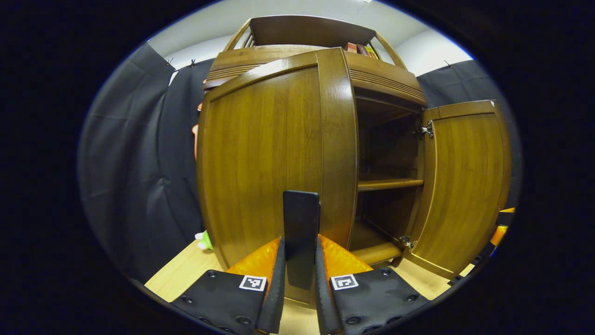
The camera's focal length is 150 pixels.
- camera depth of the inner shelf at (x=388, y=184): 30 centimeters
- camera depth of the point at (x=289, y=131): 16 centimeters
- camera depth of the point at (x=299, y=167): 16 centimeters
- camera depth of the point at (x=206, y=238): 47 centimeters
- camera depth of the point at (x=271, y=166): 17 centimeters
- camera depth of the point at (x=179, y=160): 72 centimeters
